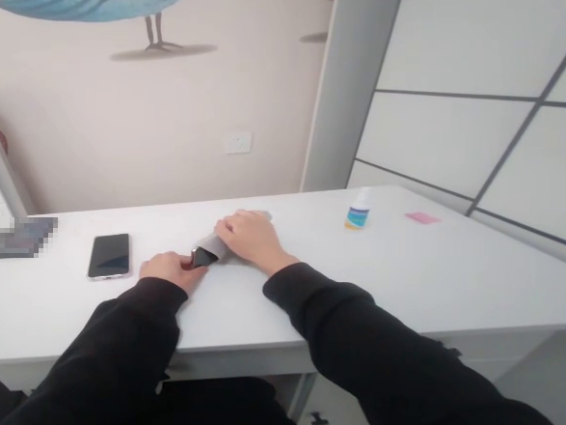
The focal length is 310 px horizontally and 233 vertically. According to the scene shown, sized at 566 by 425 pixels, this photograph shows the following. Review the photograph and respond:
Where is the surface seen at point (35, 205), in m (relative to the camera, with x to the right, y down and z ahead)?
(-0.793, -0.029, 0.816)

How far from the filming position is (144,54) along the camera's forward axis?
770 millimetres

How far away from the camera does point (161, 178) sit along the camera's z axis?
39.69 inches

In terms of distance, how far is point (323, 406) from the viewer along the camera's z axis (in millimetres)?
653

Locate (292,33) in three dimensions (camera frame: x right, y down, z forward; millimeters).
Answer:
(25, -670, 936)

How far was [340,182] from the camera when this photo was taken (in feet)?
3.787

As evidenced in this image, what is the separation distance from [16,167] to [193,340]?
926mm

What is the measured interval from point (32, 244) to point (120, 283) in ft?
0.781

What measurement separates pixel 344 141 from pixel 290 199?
0.423 metres

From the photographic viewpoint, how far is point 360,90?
0.960 m

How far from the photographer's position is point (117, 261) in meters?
0.465

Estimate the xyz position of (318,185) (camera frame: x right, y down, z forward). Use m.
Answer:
(0.111, -0.124, 1.210)

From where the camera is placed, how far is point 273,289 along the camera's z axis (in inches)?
16.85

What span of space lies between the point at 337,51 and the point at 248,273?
0.852 metres

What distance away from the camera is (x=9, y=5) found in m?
0.540

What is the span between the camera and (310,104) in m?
1.092

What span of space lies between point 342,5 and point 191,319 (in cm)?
103.6
